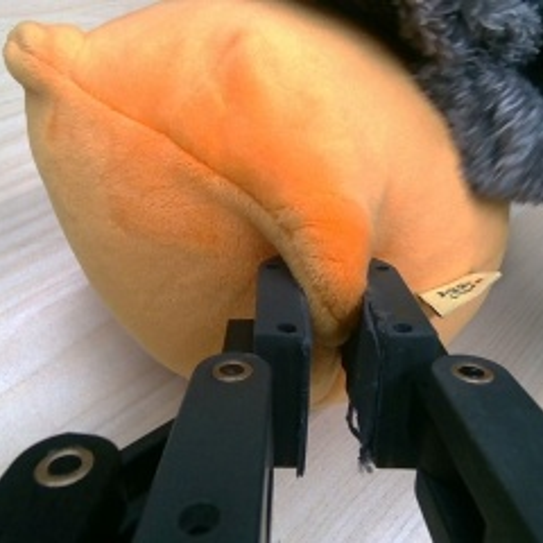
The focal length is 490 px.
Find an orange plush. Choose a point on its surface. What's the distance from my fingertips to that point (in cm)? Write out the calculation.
Where the fingertips would meet: at (322, 304), depth ~ 11.4 cm
Orange plush: at (243, 141), depth ~ 10.0 cm
Forward = object depth - fingertip depth = 10.0 - 11.4 = -1.4 cm
Right of the fingertips ~ -1.7 cm
Down from the fingertips ~ -3.4 cm
Straight-line distance = sqrt(forward**2 + right**2 + down**2) = sqrt((-1.4)**2 + (-1.7)**2 + (-3.4)**2) = 4.1 cm
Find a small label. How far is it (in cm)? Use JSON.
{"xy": [449, 297], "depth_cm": 11.8}
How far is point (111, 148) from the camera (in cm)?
9.4
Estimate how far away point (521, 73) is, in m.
0.128
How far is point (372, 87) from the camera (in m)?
0.119
